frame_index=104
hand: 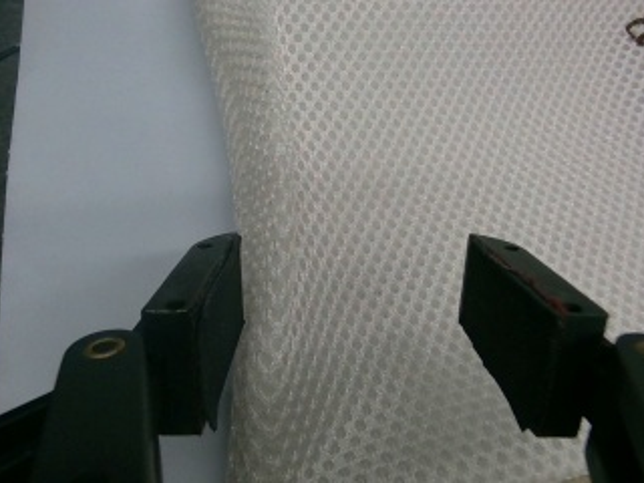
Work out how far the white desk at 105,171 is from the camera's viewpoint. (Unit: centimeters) 13.8 centimetres
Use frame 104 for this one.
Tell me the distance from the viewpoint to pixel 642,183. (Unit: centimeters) 15.8 centimetres
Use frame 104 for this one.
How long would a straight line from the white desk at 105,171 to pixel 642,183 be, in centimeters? 18.6 centimetres
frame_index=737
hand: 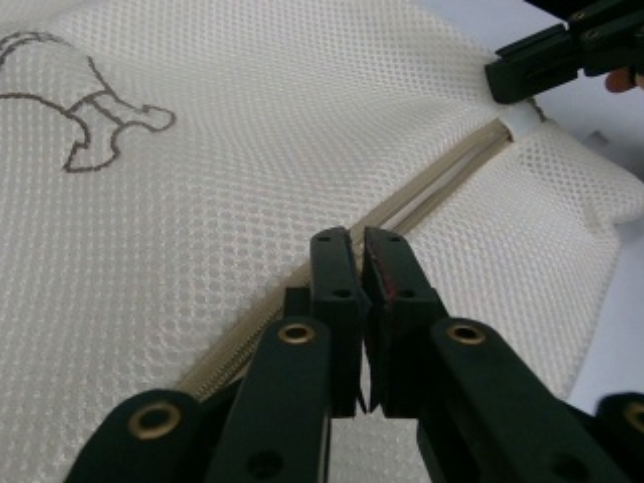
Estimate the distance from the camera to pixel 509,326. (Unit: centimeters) 15.4 centimetres
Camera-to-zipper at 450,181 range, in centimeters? 18.5 centimetres
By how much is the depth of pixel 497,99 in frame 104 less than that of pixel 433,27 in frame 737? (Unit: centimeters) 6.0 centimetres
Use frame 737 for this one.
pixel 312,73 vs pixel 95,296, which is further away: pixel 312,73
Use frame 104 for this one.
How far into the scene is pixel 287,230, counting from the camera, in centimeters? 13.5 centimetres
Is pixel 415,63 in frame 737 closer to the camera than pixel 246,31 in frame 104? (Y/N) N
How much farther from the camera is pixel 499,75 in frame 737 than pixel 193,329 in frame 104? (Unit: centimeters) 14.7 centimetres
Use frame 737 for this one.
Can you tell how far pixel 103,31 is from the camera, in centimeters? 20.6 centimetres
